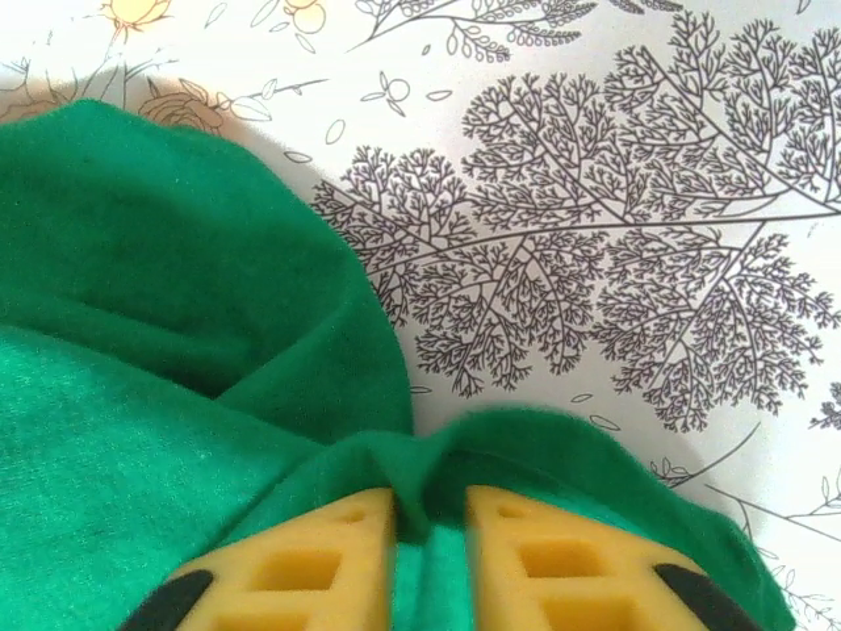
left/right distance from the fingertips to the green cloth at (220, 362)
A) right 0.050 m B) left 0.050 m
B)
From the camera, how far is the green cloth?
A) 0.267 m B) 0.056 m C) 0.123 m
C)
From the hand camera, give the green cloth's vertical offset from the gripper centerline. Answer in meters.
up 0.010 m
